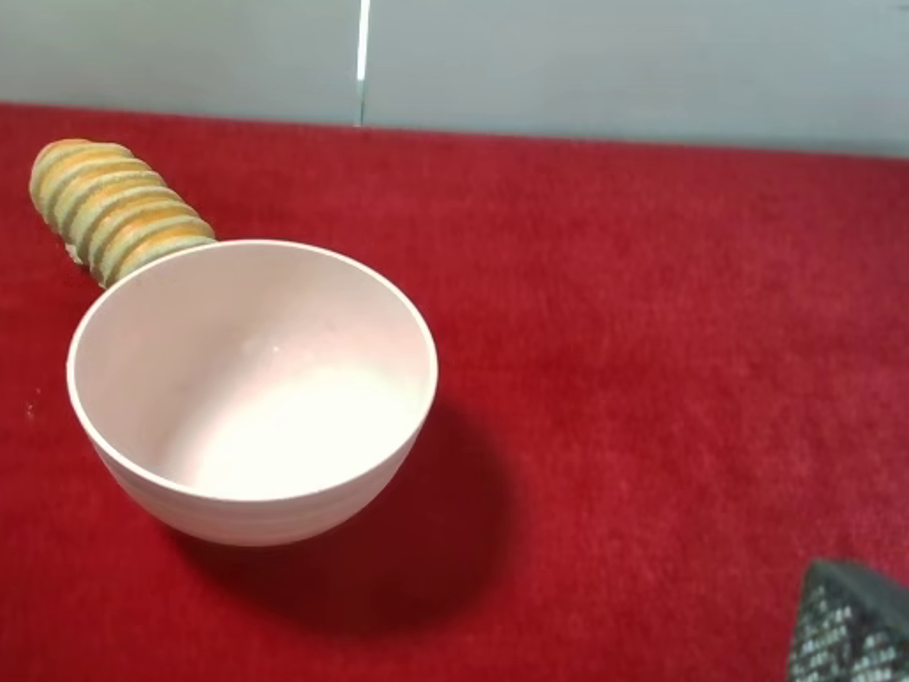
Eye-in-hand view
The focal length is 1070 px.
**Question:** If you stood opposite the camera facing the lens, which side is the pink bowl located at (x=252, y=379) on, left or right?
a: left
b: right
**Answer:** b

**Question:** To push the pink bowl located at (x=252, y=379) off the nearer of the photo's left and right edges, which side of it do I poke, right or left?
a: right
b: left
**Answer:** a

